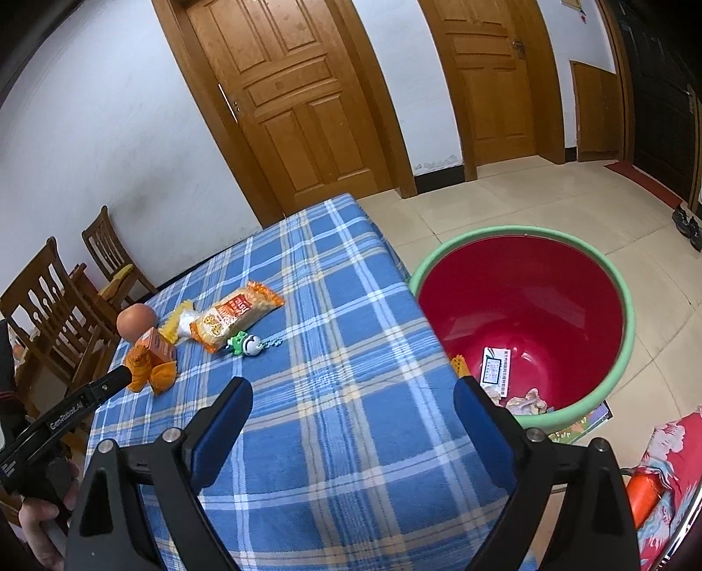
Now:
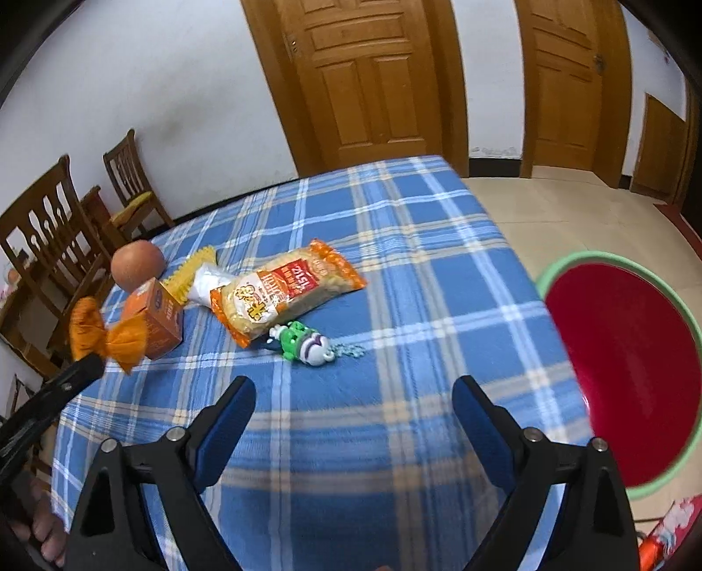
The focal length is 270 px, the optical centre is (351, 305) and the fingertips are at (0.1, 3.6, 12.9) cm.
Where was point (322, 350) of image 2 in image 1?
[255, 344]
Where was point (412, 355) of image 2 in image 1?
[309, 336]
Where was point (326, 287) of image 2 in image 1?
[258, 308]
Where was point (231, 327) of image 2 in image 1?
[204, 342]
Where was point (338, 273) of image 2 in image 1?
[265, 298]
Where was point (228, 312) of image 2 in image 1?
[201, 333]
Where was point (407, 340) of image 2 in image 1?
[306, 329]
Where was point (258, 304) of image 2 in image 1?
[217, 325]
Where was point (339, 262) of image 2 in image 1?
[266, 291]
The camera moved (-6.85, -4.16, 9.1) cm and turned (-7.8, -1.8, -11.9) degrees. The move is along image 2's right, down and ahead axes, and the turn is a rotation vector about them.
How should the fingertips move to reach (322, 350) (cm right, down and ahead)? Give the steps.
Match in image 1: (255, 344)
Lens distortion: small
Without the rotation = (255, 344) rotated by (7.8, 1.8, 11.9) degrees = (263, 288)
Disparity in y = 288 - 350 = -62 px
Pixels from centre = 288 - 305 = -17 px
Depth = (focal length * move down - pixels from centre * move ahead) / disparity = (270 * (-4.16) - (-17) * 9.1) / (-62) = (-1123.2 - (-154.7)) / (-62) = -968.5 / (-62) = 15.6 cm
Right of the camera = (x - centre x) * depth / focal length = (322 - 351) * 15.6 / 270 = -1.7 cm
Down from the camera = (y - centre y) * depth / focal length = (350 - 305) * 15.6 / 270 = 2.6 cm
From the fingertips = (right, down, depth) - fingertips = (-1.7, 2.6, 15.6) - (0.1, 3.6, 12.9) = (-1.8, -1.0, 2.7) cm
Between the fingers? no
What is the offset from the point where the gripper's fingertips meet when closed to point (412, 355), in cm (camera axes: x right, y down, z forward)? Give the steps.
Match in image 1: (309, 336)
Lens distortion: small
Without the rotation = (309, 336) rotated by (7.8, 1.8, 11.9) degrees = (316, 291)
Disparity in x = 316 - 412 = -96 px
Pixels from centre = 316 - 351 = -35 px
Depth = (focal length * move right - pixels from centre * move ahead) / disparity = (270 * (-6.85) - (-35) * 9.1) / (-96) = (-1849.5 - (-318.5)) / (-96) = -1531 / (-96) = 15.9 cm
Right of the camera = (x - centre x) * depth / focal length = (412 - 351) * 15.9 / 270 = 3.6 cm
Down from the camera = (y - centre y) * depth / focal length = (355 - 305) * 15.9 / 270 = 2.9 cm
From the fingertips = (right, down, depth) - fingertips = (3.6, 2.9, 15.9) - (0.1, 3.6, 12.9) = (3.5, -0.7, 3.0) cm
Between the fingers? no
